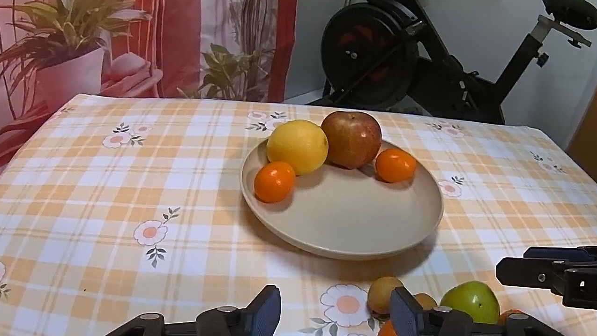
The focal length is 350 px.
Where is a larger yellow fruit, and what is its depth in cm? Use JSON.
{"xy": [297, 142], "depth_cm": 32.7}
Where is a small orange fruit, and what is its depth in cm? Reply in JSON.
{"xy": [274, 180], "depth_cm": 30.8}
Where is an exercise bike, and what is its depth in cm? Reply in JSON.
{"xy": [373, 63], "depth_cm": 134.8}
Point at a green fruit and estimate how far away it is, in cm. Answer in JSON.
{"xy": [474, 298], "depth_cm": 22.9}
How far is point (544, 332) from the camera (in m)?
0.079
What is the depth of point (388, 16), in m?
1.204
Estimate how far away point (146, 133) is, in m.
0.391
